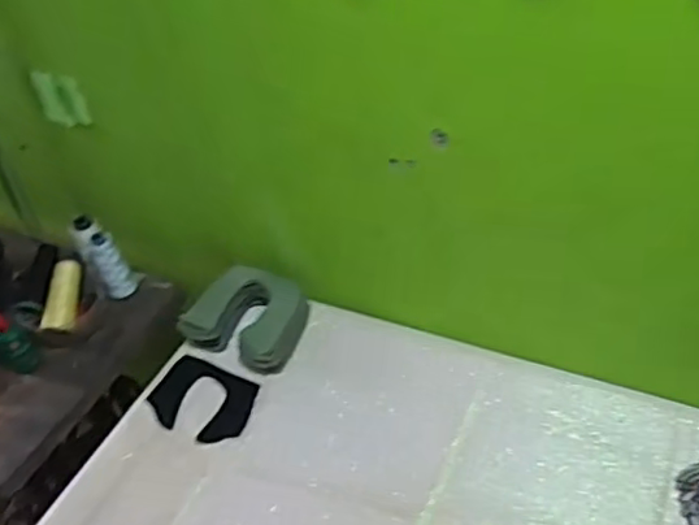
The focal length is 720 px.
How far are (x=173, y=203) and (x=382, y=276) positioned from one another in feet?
1.153

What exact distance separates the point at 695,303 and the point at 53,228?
3.370ft

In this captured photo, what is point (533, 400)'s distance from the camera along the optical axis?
92.5cm

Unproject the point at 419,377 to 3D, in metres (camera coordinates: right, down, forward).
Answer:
(0.097, 0.160, 1.003)

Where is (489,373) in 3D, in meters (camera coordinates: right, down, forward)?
(0.189, 0.151, 0.966)

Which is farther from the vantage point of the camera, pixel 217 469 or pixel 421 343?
pixel 421 343

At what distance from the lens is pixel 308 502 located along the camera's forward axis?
0.911 m

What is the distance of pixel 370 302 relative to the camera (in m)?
1.092

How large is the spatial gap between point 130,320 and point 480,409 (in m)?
0.573

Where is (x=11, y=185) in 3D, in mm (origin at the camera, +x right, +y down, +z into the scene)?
(-542, -124, 1223)

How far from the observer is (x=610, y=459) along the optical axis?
0.865 metres

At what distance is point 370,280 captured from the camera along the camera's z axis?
1078mm

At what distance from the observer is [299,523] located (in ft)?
2.931

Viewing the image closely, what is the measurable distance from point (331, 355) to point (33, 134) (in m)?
0.580

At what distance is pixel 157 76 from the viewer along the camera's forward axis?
3.267 ft

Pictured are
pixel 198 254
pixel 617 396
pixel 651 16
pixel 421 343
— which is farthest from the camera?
pixel 198 254

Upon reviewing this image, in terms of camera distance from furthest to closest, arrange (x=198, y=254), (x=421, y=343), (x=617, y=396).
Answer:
1. (x=198, y=254)
2. (x=421, y=343)
3. (x=617, y=396)

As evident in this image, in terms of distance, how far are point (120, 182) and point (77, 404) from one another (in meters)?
0.353

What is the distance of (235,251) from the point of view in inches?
45.52

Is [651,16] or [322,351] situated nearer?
[651,16]

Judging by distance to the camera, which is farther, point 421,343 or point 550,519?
point 421,343

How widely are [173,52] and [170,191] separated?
0.849 ft

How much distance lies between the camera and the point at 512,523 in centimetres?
82.4
